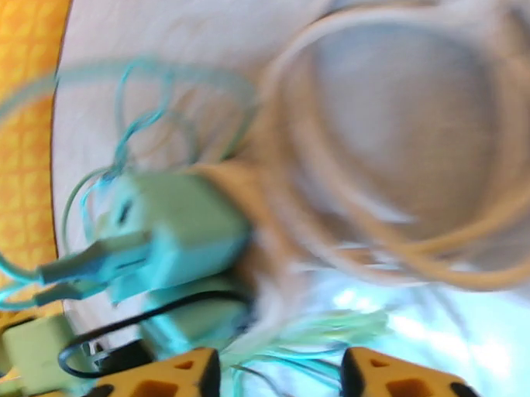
* **lateral and vertical gripper move to the teal adapter located at (197, 230) (centimeters; count right and down as positive):** [-3.0, -2.4]
* **remaining TCP advance to the teal adapter located at (197, 230) (centimeters):** 3.0
